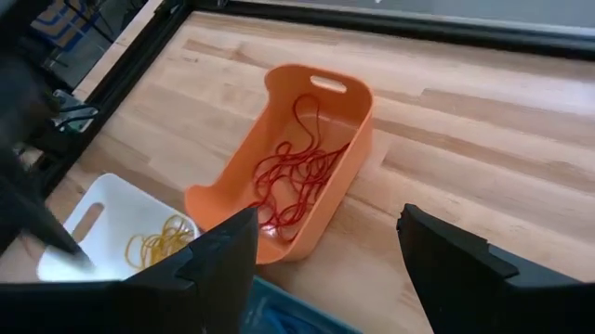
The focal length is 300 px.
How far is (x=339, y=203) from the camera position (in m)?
0.343

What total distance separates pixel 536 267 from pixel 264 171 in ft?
1.121

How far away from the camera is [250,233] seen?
93mm

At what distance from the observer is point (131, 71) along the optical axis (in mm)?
593

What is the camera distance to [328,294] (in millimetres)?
306

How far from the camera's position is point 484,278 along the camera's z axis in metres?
0.063

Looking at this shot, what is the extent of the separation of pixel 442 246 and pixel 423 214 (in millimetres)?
20

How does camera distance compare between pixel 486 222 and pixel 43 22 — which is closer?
pixel 486 222

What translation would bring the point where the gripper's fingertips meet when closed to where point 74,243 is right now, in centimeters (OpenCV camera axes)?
(-15.4, 2.9, 7.8)

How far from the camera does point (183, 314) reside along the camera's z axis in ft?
0.176

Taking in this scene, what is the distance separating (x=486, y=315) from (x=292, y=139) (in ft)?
1.135

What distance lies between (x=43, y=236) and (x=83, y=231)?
25.2 centimetres

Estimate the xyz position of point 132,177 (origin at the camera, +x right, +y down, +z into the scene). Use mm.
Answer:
(-276, 17, 483)

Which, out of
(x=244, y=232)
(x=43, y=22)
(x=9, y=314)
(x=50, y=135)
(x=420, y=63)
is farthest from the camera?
(x=43, y=22)

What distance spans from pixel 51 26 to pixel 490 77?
3333 mm

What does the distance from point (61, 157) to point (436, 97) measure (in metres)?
0.628

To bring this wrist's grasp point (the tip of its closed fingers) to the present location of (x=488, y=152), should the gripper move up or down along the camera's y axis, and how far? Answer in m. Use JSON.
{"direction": "up", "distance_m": 0.034}

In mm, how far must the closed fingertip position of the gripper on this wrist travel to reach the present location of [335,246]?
227

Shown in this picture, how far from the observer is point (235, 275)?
8.1cm

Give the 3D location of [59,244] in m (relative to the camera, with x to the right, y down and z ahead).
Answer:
(-0.147, 0.046, 0.180)

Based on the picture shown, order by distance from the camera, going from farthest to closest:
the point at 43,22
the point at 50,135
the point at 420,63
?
the point at 43,22
the point at 50,135
the point at 420,63

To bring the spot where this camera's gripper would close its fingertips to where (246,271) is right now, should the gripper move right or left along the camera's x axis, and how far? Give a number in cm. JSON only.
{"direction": "left", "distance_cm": 2.8}

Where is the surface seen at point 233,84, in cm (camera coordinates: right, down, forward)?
(-11.5, -13.4, 49.2)

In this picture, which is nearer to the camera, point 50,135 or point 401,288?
point 401,288

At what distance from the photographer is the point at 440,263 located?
7.9cm

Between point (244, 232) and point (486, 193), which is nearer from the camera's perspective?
point (244, 232)

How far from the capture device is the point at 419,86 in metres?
0.371
